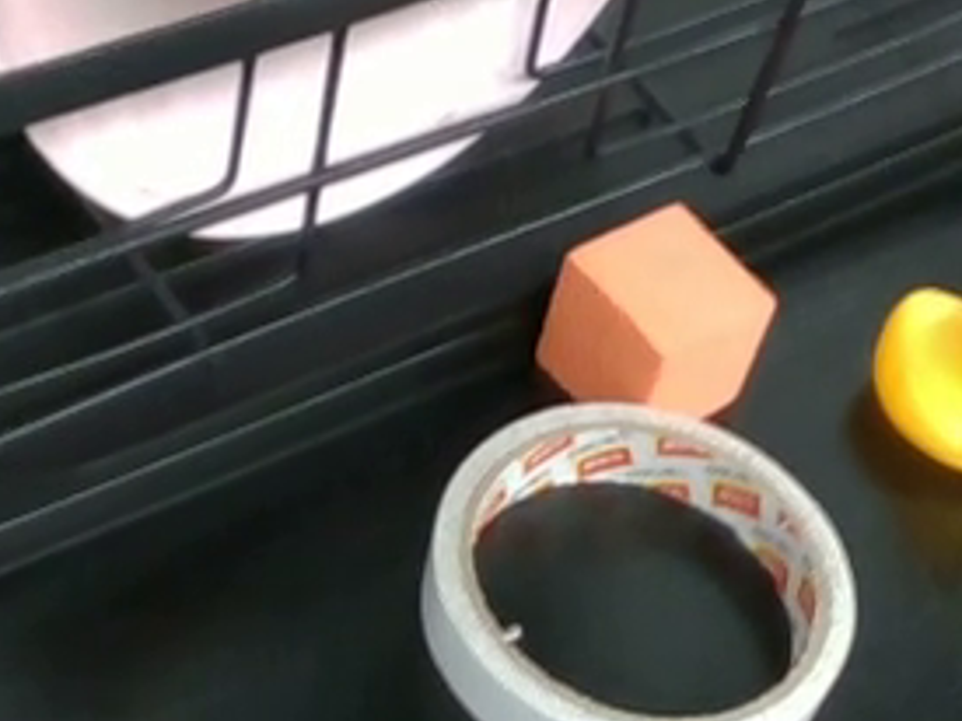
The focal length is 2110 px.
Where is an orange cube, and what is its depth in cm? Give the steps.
Position in the image: (655, 323)
Edge pixels: (560, 273), (753, 355)
Apparent size = √((753 - 560)² + (355 - 273)²) = 210 px
Physical size ≈ 5.0 cm
Depth = focal length · physical size / apparent size = 2110 · 5.0 / 210 = 50.2 cm
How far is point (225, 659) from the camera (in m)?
0.45
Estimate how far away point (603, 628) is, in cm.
47.6
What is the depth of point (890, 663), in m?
0.48
